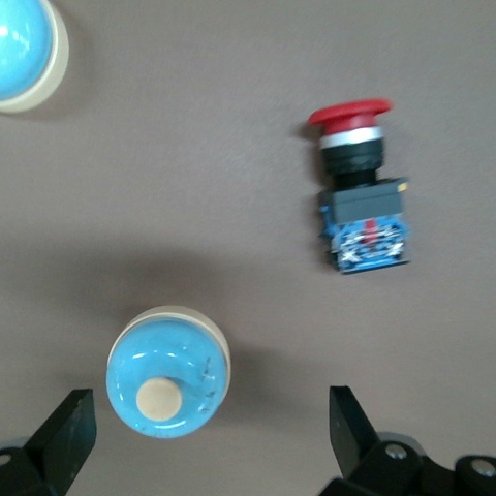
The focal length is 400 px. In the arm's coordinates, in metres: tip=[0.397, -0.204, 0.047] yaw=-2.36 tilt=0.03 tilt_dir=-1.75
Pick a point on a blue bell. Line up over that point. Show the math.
Blue bell: at (169, 359)
Spot straight below the gripper: (213, 371)
Gap right in the image ≈ -0.020 m
Gap up in the image ≈ 0.008 m
Image right, in the arm's axes = (cos(yaw), sin(yaw)) = (cos(-2.36), sin(-2.36)) = (-0.710, -0.704)
Image up, in the arm's axes = (-sin(yaw), cos(yaw)) = (0.704, -0.710)
Move = gap right · image right + gap up · image up = -0.020 · (-0.710, -0.704) + 0.008 · (0.704, -0.710) = (0.020, 0.008) m
New position = tip + move = (0.397, -0.204) + (0.020, 0.008) = (0.417, -0.196) m
Length of the move = √(0.020² + 0.008²) = 0.022 m
Lined up already (within 0.02 m)? 0.022 ≥ 0.02, so no
